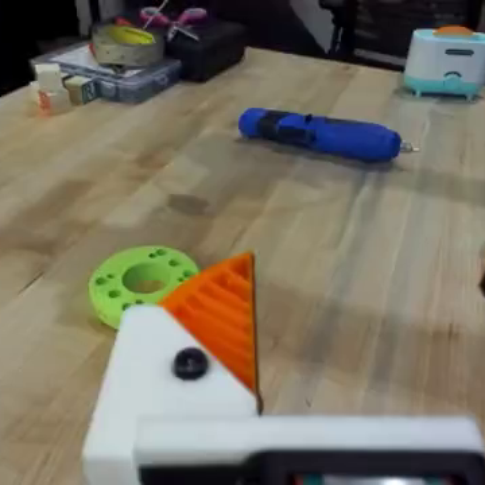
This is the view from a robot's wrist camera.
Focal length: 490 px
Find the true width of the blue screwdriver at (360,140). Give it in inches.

1.6 in.

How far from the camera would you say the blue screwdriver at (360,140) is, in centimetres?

58.5 cm.

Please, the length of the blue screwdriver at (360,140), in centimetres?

23.0 cm.

